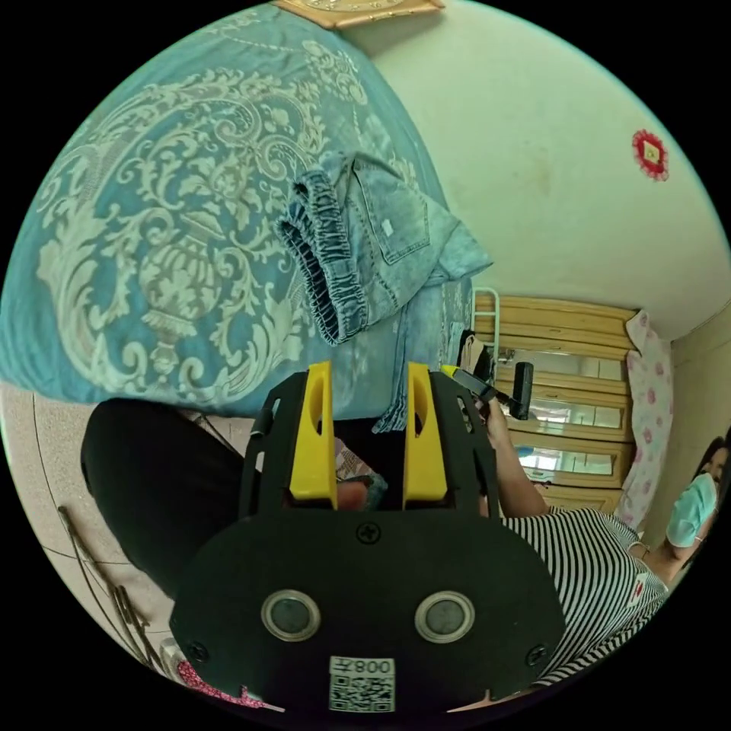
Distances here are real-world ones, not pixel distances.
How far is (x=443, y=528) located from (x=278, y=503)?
5.0cm

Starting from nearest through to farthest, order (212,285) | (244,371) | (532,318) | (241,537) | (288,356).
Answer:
(241,537)
(212,285)
(244,371)
(288,356)
(532,318)

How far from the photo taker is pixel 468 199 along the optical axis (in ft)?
2.726

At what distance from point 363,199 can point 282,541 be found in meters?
0.419

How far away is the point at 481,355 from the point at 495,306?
31.08 inches

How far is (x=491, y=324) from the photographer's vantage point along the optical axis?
160.0 cm

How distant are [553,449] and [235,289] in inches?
81.22

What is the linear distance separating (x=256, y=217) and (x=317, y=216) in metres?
0.067

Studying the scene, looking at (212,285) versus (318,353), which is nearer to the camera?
(212,285)

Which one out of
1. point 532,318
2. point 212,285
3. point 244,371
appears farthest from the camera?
point 532,318

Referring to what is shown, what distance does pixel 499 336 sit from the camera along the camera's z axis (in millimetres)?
1565

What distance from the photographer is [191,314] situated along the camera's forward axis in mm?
138

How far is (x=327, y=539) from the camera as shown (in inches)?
1.78

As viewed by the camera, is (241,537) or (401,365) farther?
(401,365)

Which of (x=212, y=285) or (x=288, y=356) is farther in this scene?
(x=288, y=356)

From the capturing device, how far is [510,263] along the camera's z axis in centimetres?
122.5

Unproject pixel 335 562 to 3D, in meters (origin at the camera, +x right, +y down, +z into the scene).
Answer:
(-0.008, 0.047, 0.040)

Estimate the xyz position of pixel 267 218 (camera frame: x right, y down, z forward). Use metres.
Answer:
(-0.110, -0.168, 0.184)

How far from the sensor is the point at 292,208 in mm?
188

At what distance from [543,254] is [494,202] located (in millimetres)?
564

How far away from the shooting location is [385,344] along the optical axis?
421 mm

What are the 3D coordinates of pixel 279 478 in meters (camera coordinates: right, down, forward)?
(-0.030, 0.036, 0.065)

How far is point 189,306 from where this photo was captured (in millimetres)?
136
